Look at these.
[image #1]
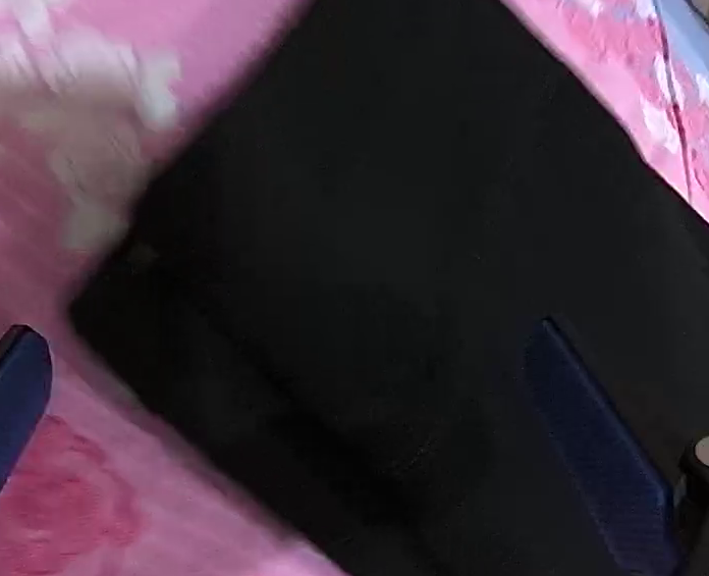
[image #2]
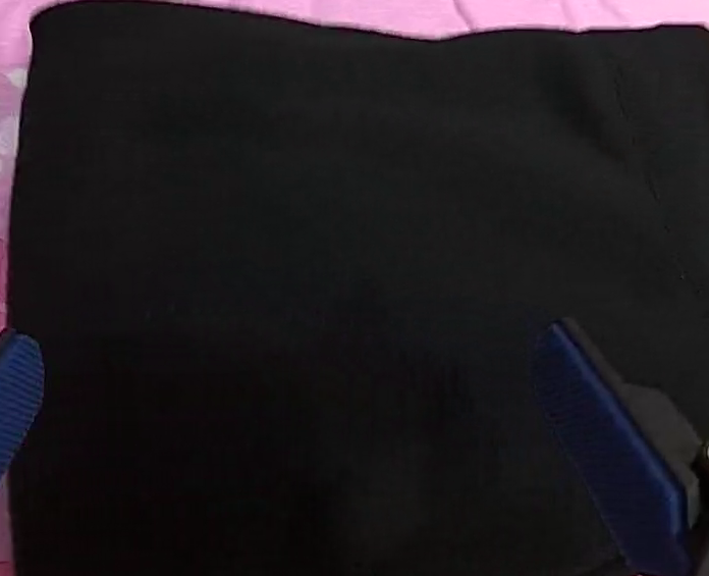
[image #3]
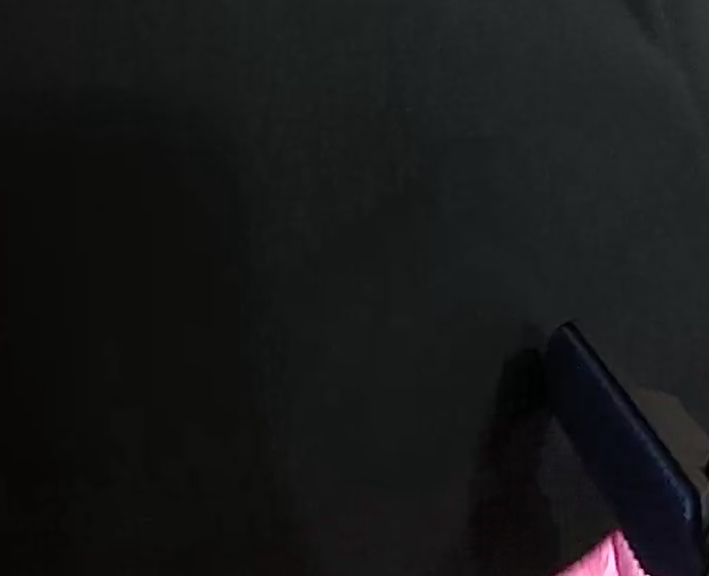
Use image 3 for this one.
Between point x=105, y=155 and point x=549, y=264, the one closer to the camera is point x=105, y=155.
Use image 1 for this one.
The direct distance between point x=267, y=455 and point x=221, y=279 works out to 0.041 m.
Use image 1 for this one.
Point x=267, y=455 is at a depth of 0.136 m.
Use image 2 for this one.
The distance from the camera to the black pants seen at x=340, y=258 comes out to 0.180 m.
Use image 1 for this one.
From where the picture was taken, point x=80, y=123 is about 0.127 m away.
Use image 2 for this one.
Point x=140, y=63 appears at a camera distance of 0.200 m.
